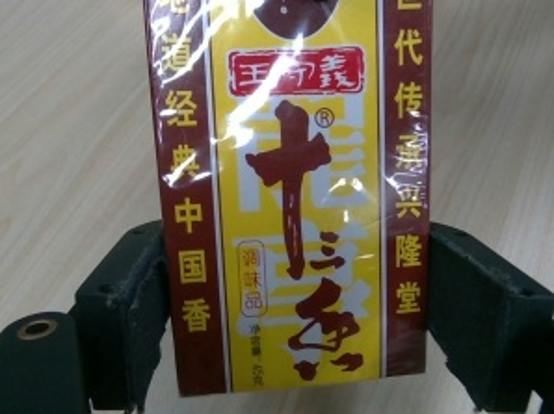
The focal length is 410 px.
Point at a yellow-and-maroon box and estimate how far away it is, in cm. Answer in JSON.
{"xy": [289, 78], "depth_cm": 7.6}
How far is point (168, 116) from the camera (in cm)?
7.6
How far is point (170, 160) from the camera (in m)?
0.077
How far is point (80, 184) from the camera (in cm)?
19.7
